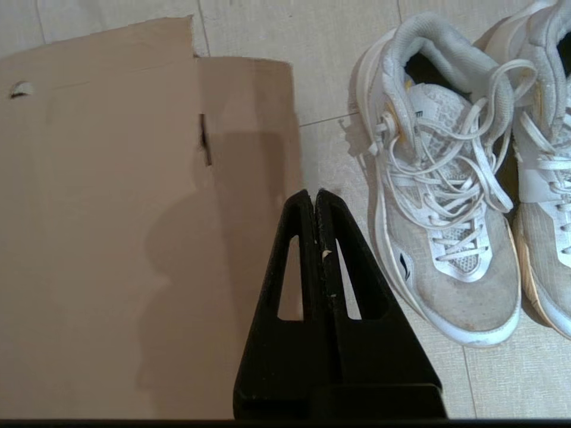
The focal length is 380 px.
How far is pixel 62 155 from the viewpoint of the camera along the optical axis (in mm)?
320

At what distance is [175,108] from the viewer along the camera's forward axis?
29.9cm

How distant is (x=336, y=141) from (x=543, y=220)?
0.668ft

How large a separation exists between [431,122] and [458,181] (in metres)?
0.055

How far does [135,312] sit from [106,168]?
0.121 m

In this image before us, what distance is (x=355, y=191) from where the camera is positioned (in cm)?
41.0

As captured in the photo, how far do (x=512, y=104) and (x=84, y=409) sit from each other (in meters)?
0.417

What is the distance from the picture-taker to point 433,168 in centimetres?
30.3

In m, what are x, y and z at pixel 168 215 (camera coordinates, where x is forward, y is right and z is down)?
(0.306, -0.093, 0.001)

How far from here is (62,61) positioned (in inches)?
12.43

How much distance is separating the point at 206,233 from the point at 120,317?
0.107 metres

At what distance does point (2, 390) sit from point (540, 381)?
0.522 metres

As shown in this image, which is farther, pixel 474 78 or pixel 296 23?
pixel 296 23

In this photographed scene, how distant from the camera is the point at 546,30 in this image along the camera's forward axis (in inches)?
10.73

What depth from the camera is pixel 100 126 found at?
1.020 feet

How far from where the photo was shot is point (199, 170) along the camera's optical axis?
0.299m

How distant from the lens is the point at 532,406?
0.388 m

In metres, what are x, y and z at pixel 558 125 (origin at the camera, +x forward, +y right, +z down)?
(0.257, 0.183, -0.059)

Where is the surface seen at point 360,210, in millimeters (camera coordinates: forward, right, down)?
(408, 80, -3)
